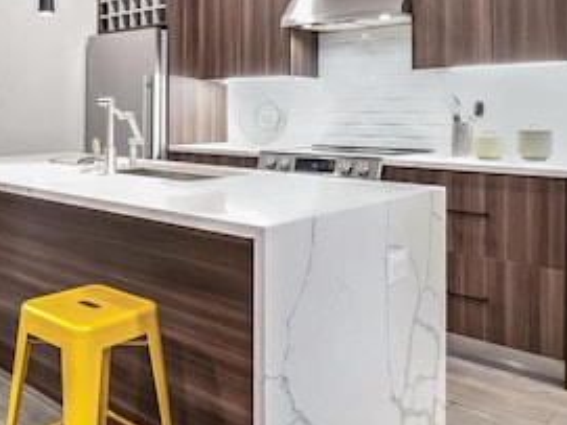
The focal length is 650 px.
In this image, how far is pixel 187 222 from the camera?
1615 mm

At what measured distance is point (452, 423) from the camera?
109 inches

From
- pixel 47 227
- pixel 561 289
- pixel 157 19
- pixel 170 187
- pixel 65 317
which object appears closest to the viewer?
pixel 65 317

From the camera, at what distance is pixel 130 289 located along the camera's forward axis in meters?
2.25

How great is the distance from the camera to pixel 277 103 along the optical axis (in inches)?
181

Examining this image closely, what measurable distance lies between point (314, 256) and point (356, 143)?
270cm

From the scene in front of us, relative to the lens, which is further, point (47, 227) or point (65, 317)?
point (47, 227)

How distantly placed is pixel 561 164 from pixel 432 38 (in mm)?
878

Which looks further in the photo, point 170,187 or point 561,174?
point 561,174

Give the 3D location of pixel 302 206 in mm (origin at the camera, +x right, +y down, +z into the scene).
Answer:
(40, -22, 1767)

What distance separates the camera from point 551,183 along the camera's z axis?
308 centimetres

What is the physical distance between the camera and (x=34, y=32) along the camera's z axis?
4.40m

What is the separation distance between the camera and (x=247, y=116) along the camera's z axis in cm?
476

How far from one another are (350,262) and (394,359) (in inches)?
16.2

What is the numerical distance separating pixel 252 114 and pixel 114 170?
232 centimetres

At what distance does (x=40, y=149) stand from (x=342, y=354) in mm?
3501

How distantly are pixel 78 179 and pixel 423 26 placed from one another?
7.11 feet

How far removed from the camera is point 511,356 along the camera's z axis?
3.32 meters

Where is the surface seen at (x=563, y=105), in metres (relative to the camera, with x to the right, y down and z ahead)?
(1.39, -0.56, 3.59)

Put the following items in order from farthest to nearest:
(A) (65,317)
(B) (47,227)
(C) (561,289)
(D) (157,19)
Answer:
(D) (157,19)
(C) (561,289)
(B) (47,227)
(A) (65,317)

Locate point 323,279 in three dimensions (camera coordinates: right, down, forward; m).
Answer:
(0.09, 0.16, 1.67)

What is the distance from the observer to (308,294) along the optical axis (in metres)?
1.62

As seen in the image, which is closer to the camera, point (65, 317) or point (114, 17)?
point (65, 317)
